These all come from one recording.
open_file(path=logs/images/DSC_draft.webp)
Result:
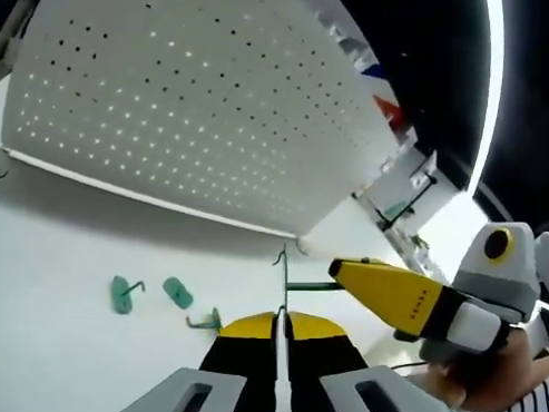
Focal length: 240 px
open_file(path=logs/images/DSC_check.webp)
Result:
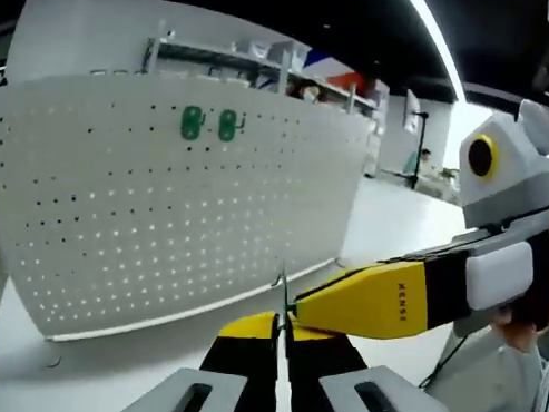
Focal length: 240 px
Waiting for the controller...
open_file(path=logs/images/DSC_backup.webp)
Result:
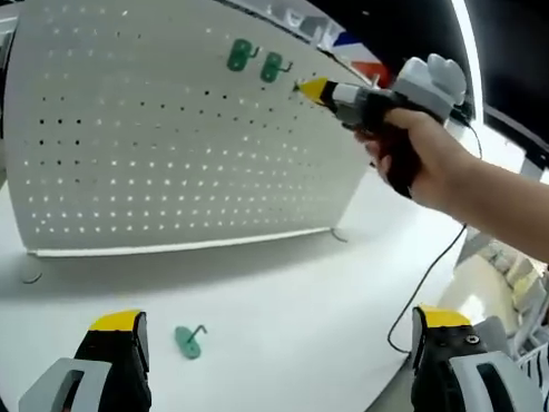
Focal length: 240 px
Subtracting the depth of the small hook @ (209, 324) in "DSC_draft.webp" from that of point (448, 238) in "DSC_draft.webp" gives 380 cm.
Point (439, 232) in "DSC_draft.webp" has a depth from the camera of 425 cm.
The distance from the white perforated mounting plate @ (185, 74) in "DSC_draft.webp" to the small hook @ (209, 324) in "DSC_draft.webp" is 32 cm.
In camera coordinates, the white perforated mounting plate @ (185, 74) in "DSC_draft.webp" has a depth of 24 cm.
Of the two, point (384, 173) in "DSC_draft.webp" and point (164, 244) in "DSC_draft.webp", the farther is point (384, 173) in "DSC_draft.webp".
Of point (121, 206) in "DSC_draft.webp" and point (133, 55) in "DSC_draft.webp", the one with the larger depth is point (121, 206) in "DSC_draft.webp".
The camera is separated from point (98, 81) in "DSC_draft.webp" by 19 cm.
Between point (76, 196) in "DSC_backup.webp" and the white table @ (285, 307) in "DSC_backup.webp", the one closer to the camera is point (76, 196) in "DSC_backup.webp".
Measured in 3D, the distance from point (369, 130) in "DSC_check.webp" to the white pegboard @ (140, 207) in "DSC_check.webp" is 51 cm.
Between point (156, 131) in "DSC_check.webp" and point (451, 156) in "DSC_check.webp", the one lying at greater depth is point (451, 156) in "DSC_check.webp".
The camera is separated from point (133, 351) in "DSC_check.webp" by 26 cm.
